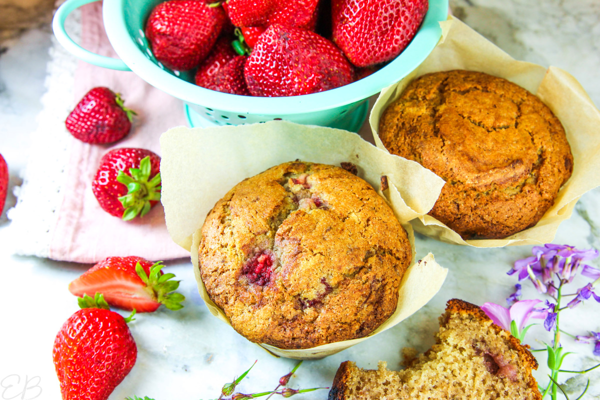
**how long is the thing, the halved strawberry near (130, 285)
(Unit: cm) No need to be exact. Answer in JSON.**
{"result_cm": 5}

**Measure the straight-line distance from the parchment paper liner near (275, 145) to the strawberry muffin near (303, 256). (Unit: cm) No need to be exact. Answer in JSON.**
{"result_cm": 5}

**To grasp the strawberry muffin near (303, 256), what opening width is needed? (Unit: cm) No need to be exact. Answer in JSON.**
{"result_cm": 7}

**The strawberry green calyx near (139, 189) — real length? (Unit: cm) No need to be exact. Answer in JSON.**
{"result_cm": 3}

**Before I do anything, I need to know how wide the parchment paper liner near (275, 145) is. (Unit: cm) No need to be exact. Answer in JSON.**
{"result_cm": 12}

**What's the distance to the strawberry muffin near (303, 256) from the camera position? (Unit: cm) No need to be exact. Answer in JSON.**
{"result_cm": 22}

